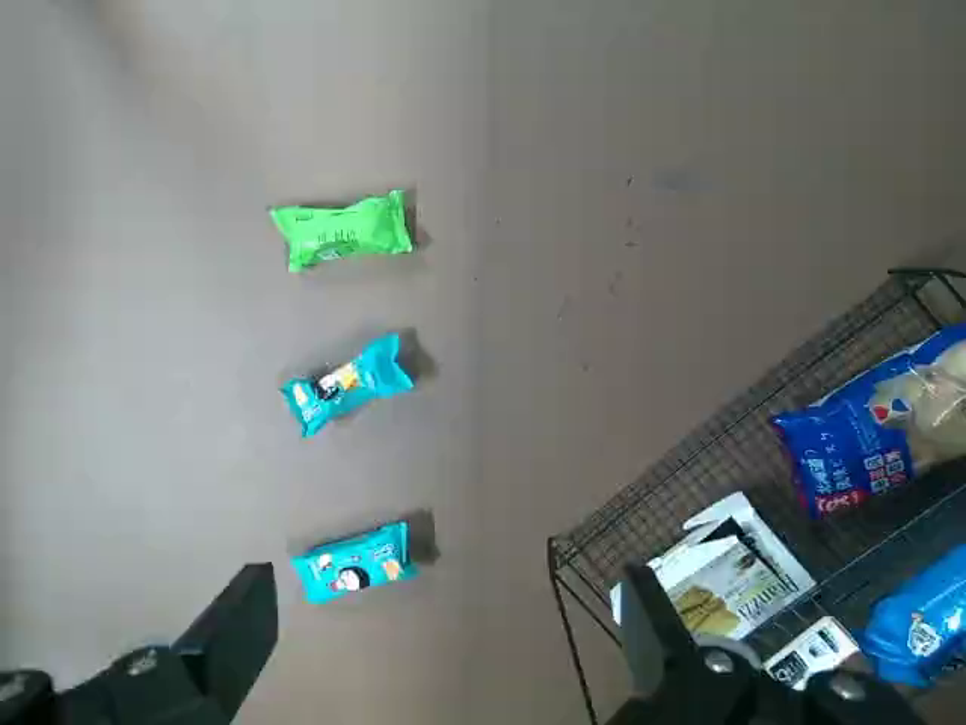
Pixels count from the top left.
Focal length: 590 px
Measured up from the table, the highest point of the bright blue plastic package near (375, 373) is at 47 mm.
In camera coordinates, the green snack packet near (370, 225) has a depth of 524 mm.
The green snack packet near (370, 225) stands 31 mm high.
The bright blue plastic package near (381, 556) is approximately 47 mm in width.
